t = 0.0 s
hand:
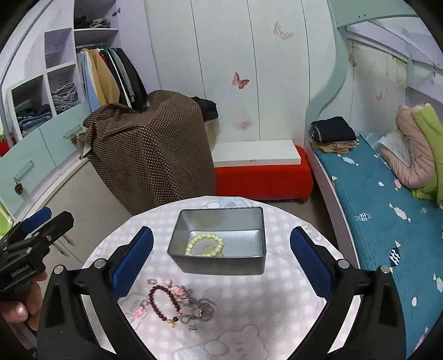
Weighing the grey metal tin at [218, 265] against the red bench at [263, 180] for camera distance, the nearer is the grey metal tin.
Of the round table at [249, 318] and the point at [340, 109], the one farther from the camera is the point at [340, 109].
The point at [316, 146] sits 105 cm from the camera.
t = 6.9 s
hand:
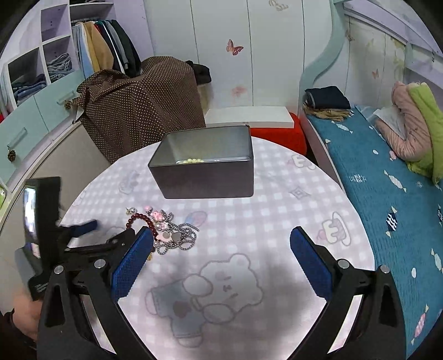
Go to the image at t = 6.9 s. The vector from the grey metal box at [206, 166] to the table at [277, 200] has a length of 11 cm.
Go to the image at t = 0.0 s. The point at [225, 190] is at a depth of 126 cm.
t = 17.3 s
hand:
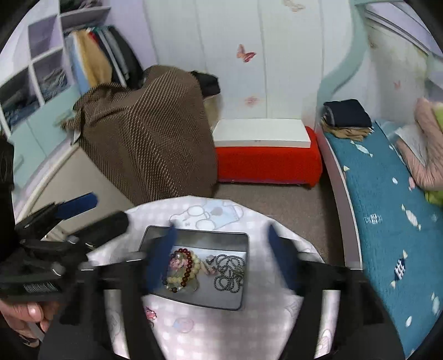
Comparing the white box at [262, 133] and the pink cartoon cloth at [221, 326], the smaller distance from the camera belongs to the pink cartoon cloth.
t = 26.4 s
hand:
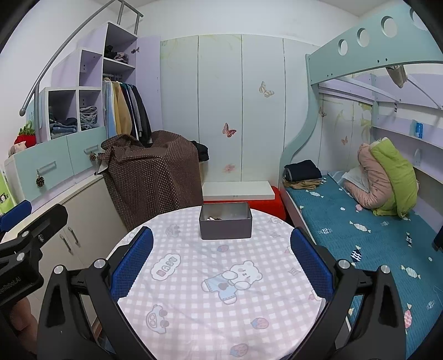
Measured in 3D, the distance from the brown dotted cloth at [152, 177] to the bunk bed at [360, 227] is 130 cm.
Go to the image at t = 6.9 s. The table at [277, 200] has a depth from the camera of 24 cm.
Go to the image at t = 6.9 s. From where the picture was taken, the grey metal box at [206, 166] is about 21 cm away.
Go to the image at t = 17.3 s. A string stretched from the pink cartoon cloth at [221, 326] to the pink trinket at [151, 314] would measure 11 cm.
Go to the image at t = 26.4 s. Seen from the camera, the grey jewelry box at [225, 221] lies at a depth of 44 cm.
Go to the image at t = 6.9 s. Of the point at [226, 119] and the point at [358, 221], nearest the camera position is the point at [358, 221].
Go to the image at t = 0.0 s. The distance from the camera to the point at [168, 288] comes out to 24 cm.
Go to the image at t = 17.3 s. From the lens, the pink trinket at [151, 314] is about 18 cm away.
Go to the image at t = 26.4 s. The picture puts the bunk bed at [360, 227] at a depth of 79 cm.
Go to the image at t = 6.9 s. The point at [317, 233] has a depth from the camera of 19 cm.
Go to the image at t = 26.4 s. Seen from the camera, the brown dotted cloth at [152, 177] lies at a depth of 87 cm.
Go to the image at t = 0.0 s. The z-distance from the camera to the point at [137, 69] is 101 cm.
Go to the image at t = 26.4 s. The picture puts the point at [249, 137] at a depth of 152 cm.
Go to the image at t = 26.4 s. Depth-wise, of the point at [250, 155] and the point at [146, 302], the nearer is the point at [146, 302].
